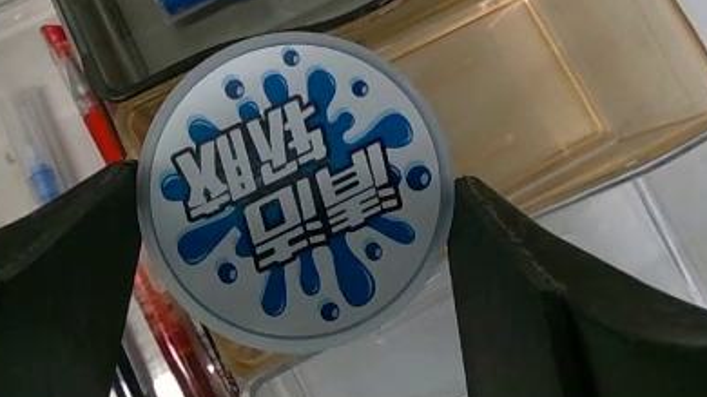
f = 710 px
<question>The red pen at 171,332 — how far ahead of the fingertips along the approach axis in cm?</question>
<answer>1.0 cm.</answer>
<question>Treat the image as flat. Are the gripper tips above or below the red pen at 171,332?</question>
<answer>Above.</answer>
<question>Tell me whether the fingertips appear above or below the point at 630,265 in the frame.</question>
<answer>Above.</answer>
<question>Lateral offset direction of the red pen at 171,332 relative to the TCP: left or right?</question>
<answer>Left.</answer>
